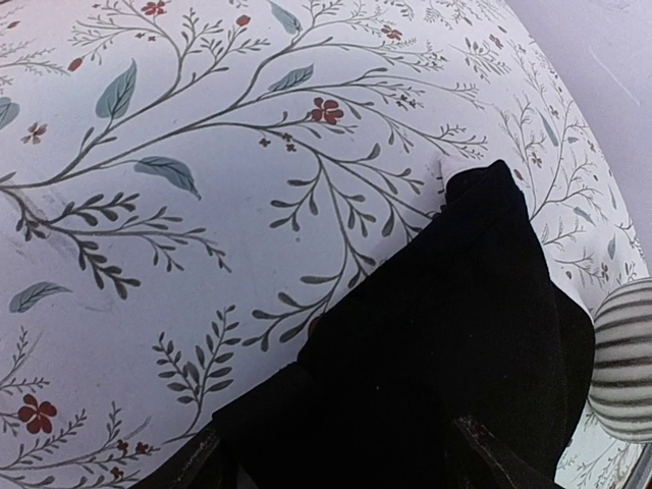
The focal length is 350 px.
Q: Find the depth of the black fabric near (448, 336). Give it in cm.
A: Approximately 12.1 cm
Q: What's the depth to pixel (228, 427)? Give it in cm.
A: Approximately 9.2 cm
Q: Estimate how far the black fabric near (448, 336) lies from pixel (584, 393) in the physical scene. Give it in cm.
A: Approximately 9.4 cm
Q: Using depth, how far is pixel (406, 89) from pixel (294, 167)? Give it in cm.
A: Approximately 8.6 cm
